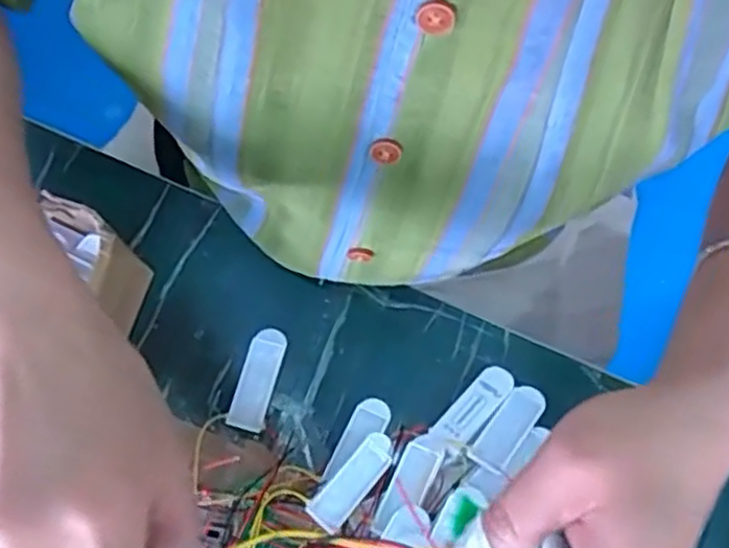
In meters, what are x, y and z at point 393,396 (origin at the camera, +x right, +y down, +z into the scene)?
(0.017, 0.071, 0.422)

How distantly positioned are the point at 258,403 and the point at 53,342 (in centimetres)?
19.1

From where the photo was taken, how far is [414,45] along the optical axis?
251 mm

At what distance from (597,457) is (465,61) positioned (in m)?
0.138

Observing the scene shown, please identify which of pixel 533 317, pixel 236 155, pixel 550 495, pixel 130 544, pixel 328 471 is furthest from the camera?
pixel 533 317

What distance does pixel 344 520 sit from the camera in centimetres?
38.7

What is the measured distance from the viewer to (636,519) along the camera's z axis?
0.708ft

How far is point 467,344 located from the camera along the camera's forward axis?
43.1 centimetres

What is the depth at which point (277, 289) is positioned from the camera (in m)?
0.436

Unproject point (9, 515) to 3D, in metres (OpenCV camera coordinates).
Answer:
(-0.096, 0.065, 0.199)

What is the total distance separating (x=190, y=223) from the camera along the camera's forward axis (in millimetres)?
452

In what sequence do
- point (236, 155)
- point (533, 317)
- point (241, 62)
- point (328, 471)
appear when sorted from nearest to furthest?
point (241, 62) → point (236, 155) → point (328, 471) → point (533, 317)

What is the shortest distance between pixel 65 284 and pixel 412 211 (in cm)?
14.6

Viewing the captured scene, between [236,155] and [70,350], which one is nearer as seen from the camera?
[70,350]

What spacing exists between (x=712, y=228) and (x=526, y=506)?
0.523 ft

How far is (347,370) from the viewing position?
0.425 m

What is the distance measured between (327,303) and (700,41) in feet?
0.809

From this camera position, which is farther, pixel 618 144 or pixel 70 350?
pixel 618 144

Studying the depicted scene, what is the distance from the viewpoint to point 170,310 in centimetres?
43.5

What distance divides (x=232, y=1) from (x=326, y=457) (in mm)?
259

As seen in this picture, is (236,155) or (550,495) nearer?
(550,495)

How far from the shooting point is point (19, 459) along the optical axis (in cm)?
20.8

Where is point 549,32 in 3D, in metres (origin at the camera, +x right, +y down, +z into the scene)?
(0.061, -0.080, 0.242)
